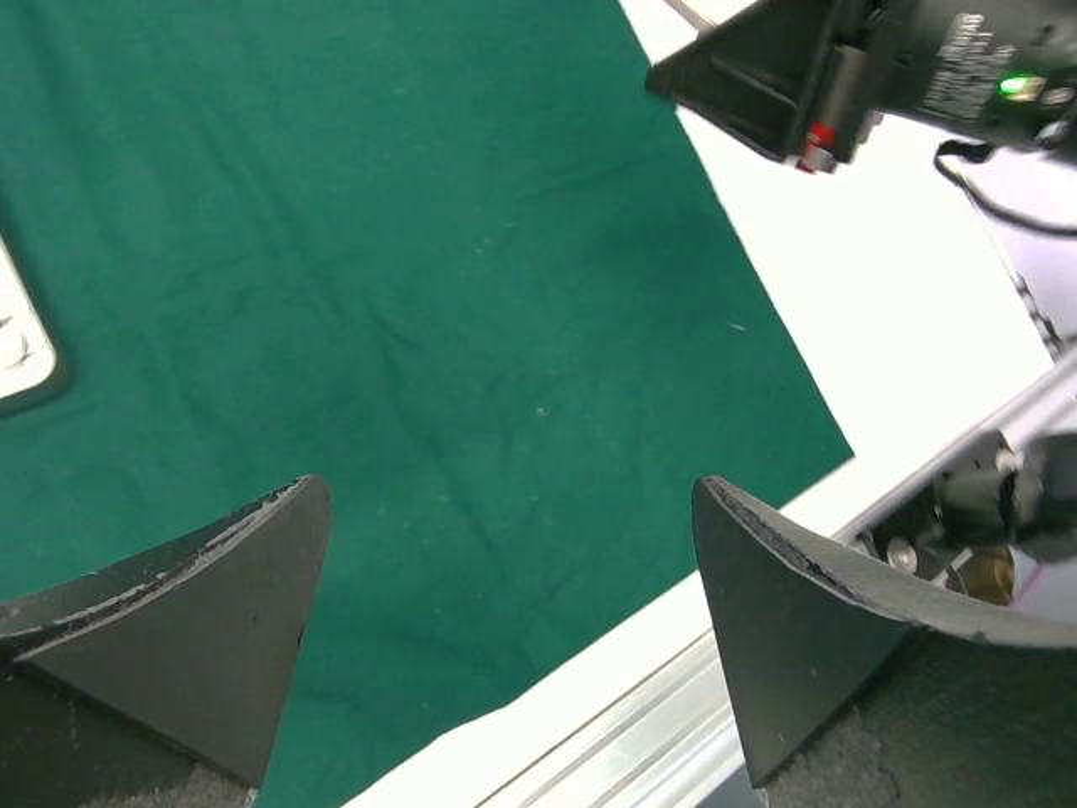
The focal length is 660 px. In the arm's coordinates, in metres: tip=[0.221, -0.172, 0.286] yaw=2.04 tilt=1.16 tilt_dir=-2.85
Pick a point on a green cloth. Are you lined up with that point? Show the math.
Green cloth: pixel (401, 251)
Spot straight below the gripper: (365, 539)
Error right in the picture: about 0.010 m
Error up in the picture: about 0.186 m
Picture right, in the arm's axes = (cos(yaw), sin(yaw)) = (cos(2.04), sin(2.04)) = (-0.452, 0.892)
Picture up, in the arm's axes = (-sin(yaw), cos(yaw)) = (-0.892, -0.452)
Move = error right * picture right + error up * picture up = 0.010 * (-0.452, 0.892) + 0.186 * (-0.892, -0.452) = (-0.170, -0.075) m
Goal = tip + move = (0.221, -0.172) + (-0.170, -0.075) = (0.051, -0.247) m
Length of the move = sqrt((-0.170)^2 + (-0.075)^2) = 0.186 m
Lined up (within 0.02 m)? 0.186 >= 0.02, so no
